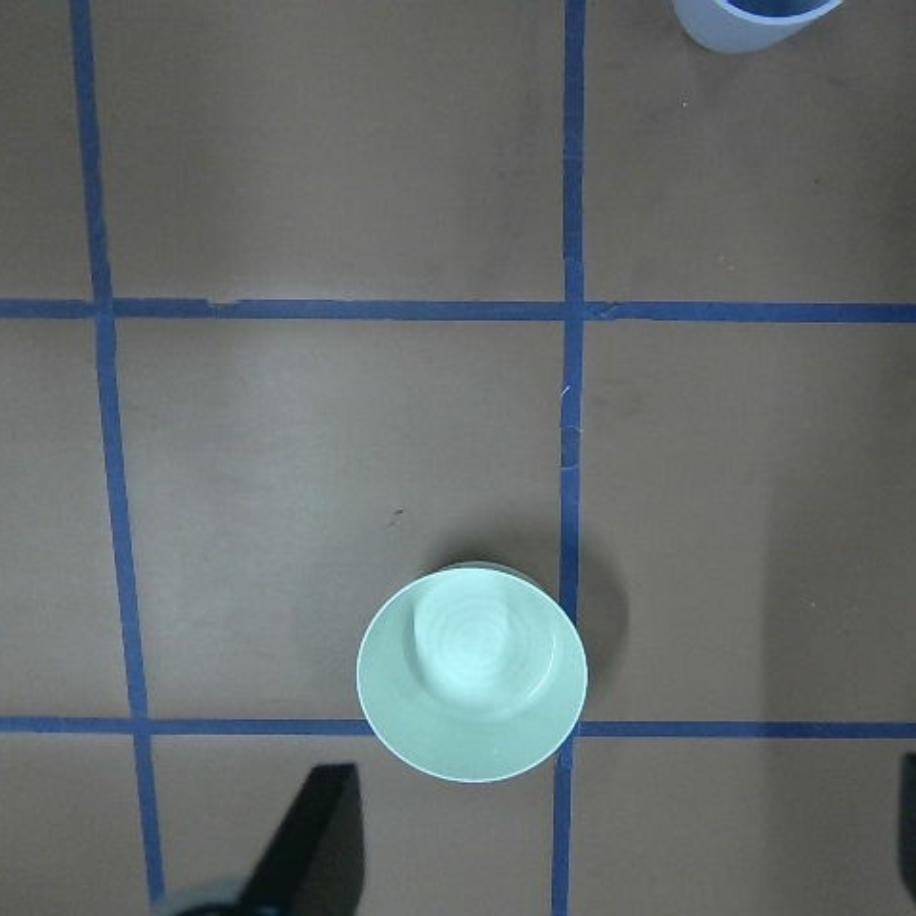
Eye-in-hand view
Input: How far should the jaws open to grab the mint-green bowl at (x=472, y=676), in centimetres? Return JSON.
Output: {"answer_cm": 11.8}
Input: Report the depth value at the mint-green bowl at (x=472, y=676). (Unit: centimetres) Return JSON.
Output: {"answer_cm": 50.3}
